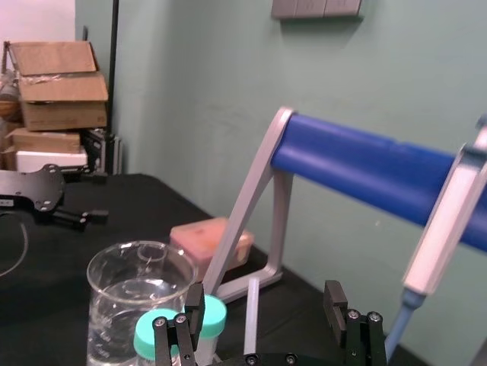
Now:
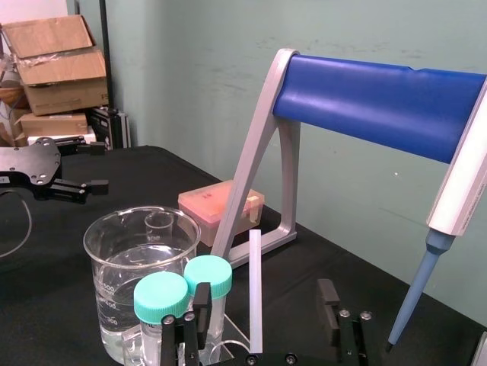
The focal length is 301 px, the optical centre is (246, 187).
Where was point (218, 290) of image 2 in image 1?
[211, 329]
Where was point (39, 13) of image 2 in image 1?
[47, 34]
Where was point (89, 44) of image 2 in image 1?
[93, 69]
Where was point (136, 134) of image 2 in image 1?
[128, 159]
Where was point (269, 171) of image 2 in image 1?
[257, 209]
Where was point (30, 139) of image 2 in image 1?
[19, 153]
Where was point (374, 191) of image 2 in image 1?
[356, 237]
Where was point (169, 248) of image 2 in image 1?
[164, 283]
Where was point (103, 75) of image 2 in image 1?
[103, 99]
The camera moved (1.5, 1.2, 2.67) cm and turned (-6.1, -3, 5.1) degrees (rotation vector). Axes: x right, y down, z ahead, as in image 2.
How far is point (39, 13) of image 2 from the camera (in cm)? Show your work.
Same point in image 1: (47, 34)
Lens distortion: small
Without the rotation = (47, 34) rotated by (6.1, 3, -5.1) degrees = (44, 16)
Shift in x = 44 − 39 = 5 px, too small to triangulate
Depth ≈ 212.8 cm
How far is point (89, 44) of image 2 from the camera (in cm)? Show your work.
Same point in image 1: (93, 69)
Lens distortion: small
Without the rotation = (93, 69) rotated by (6.1, 3, -5.1) degrees = (94, 48)
Shift in x = 94 − 89 = 5 px, too small to triangulate
Depth ≈ 162.3 cm
